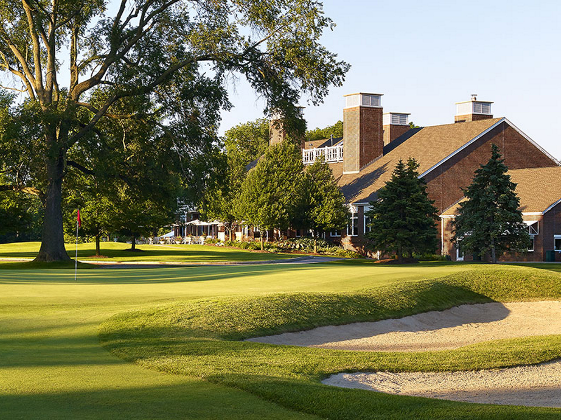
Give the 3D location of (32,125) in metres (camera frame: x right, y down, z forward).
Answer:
(-11.54, -3.93, 34.17)

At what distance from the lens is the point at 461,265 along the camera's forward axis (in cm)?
3254

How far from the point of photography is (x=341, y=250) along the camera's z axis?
57.0 m

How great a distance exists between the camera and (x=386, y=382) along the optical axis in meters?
9.70

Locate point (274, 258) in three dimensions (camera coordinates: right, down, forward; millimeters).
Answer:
(-414, 3372, 51473)

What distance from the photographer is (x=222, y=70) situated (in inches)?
1510

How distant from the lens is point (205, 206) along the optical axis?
38.9 m

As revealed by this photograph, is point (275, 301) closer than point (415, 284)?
Yes

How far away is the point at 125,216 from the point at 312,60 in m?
22.9

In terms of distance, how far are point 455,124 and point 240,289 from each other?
43107 mm

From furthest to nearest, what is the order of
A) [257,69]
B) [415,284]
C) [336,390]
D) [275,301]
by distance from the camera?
[257,69] > [415,284] > [275,301] > [336,390]

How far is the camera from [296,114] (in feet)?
128

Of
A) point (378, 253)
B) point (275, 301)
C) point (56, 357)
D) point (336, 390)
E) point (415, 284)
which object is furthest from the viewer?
point (378, 253)

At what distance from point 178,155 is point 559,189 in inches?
1038

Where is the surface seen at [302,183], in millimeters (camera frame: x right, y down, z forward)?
(1772, -2093, 59465)

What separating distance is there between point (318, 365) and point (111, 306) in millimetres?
7036

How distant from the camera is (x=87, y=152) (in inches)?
1490

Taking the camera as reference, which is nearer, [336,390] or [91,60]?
[336,390]

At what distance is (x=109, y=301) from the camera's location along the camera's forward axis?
1673 cm

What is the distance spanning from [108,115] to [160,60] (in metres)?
4.54

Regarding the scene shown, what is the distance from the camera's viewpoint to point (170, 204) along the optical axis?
139ft

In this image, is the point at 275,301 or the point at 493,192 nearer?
the point at 275,301

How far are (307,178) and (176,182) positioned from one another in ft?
72.1
